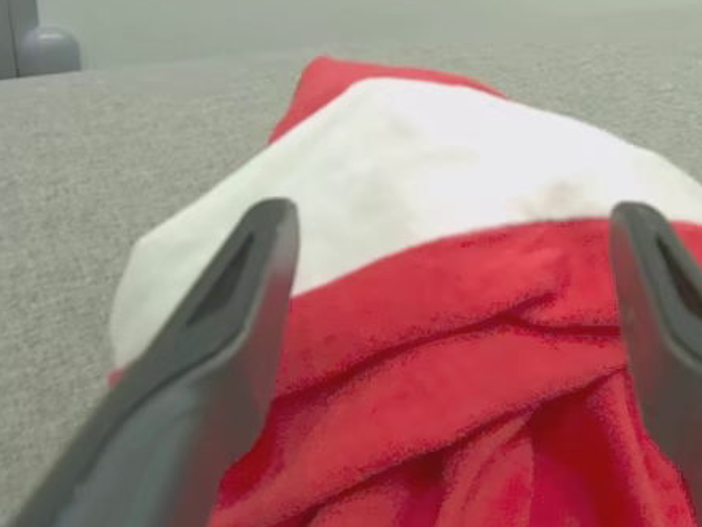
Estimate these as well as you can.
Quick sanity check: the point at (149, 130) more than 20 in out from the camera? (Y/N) N.
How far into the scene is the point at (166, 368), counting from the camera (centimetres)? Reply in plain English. The point at (166, 368) appears at a camera distance of 8 cm.
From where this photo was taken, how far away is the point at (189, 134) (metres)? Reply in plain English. The point at (189, 134) has a depth from the camera of 0.29 m.
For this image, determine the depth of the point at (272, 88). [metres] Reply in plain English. Looking through the camera, the point at (272, 88) is about 0.33 m away.
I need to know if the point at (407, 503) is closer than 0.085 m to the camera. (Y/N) N.
